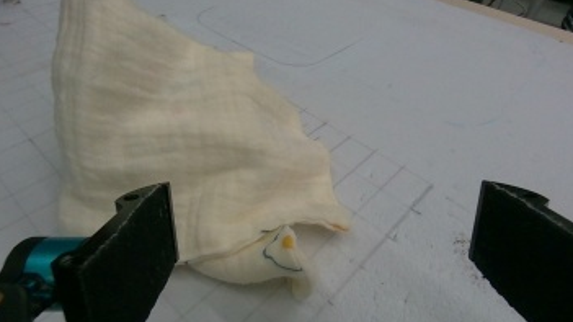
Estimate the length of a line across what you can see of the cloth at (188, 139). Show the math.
Actual span ≈ 12.9 cm
Opposite edges: (55, 100), (331, 182)
Span in the image = √((331 − 55)² + (182 − 100)²) = 288 px
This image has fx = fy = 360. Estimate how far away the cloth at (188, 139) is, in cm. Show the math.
Distance = focal length × actual span / span in the image = 360 × 12.9 / 288 = 16.1 cm
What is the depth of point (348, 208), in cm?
18.5
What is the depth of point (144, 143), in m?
0.151
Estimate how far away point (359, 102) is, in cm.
25.2
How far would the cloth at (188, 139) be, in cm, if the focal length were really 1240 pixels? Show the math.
Distance = focal length × actual span / span in the image = 1240 × 12.9 / 288 = 55.5 cm
